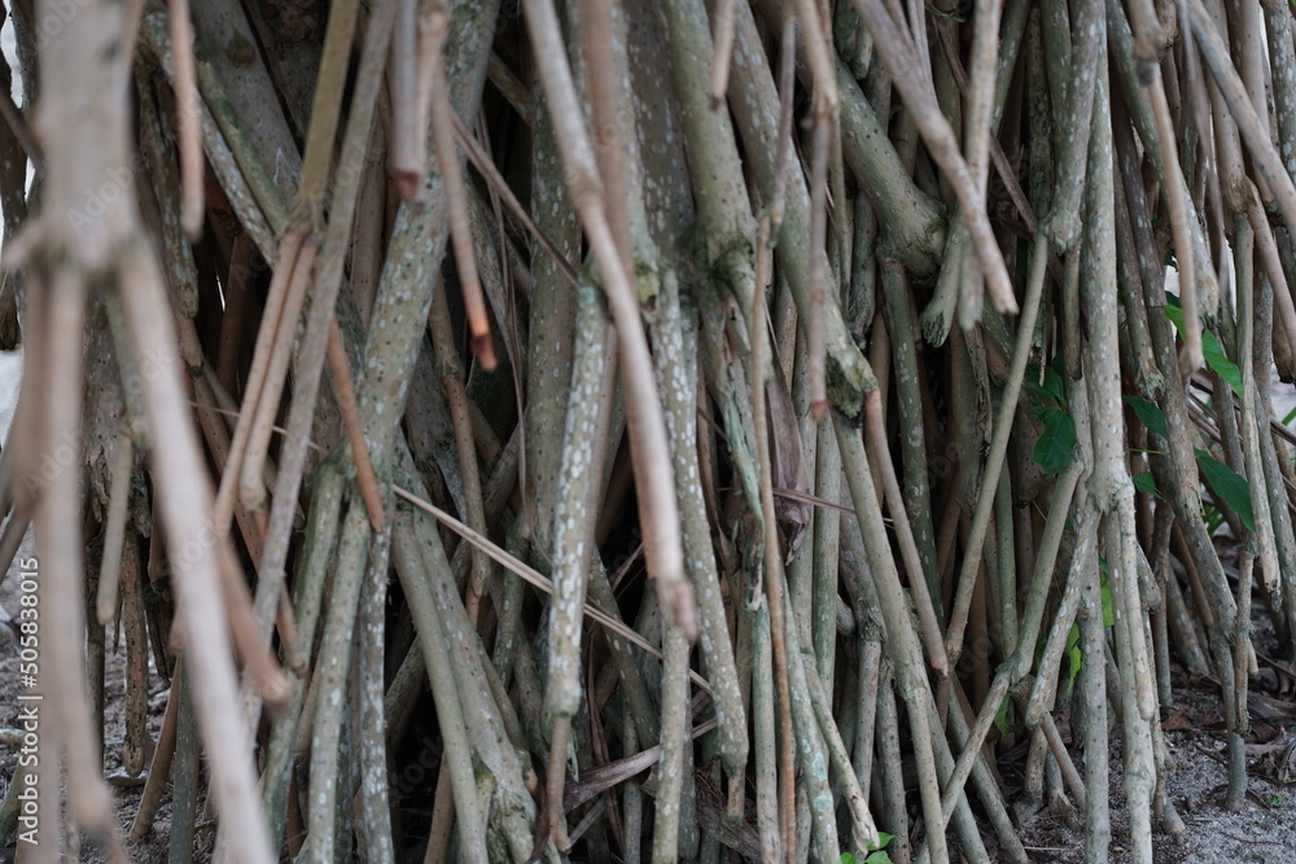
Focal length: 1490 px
Comparing the thin woody stick near x=354, y=426 with the small green leaflet near x=1211, y=351, the object at greater depth is the small green leaflet.
